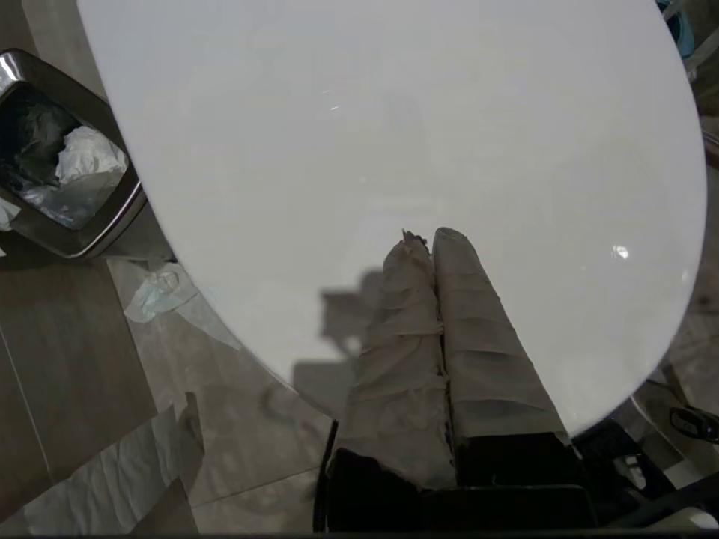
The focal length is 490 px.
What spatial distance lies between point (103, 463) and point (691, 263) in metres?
0.60

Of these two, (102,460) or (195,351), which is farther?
(195,351)

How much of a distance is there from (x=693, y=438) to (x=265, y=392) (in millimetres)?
640

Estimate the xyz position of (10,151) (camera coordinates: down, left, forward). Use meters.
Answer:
(-0.145, 0.428, 0.618)

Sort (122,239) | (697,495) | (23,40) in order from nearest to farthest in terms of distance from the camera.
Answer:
1. (697,495)
2. (122,239)
3. (23,40)

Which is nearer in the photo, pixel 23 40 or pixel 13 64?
pixel 13 64

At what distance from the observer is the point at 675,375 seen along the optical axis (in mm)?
821

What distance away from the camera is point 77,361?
28.11 inches

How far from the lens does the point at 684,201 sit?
273 millimetres

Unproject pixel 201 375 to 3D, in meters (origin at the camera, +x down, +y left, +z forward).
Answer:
(0.185, 0.275, 0.858)

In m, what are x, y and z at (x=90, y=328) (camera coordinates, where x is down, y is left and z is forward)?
(0.091, 0.414, 0.768)

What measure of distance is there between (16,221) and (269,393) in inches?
17.91

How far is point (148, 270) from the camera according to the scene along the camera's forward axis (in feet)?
2.79

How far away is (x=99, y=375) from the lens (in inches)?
29.67

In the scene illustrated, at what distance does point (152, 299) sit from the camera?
0.85 m

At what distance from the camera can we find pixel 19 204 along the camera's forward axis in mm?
557

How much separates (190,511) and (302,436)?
250 millimetres

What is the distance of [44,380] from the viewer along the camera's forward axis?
2.095ft

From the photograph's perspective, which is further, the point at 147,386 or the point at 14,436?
the point at 147,386

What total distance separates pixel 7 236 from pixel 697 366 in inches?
42.55

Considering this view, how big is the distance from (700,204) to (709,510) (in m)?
0.33

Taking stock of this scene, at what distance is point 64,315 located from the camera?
2.346 ft

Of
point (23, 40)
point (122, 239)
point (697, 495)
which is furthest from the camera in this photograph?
point (23, 40)
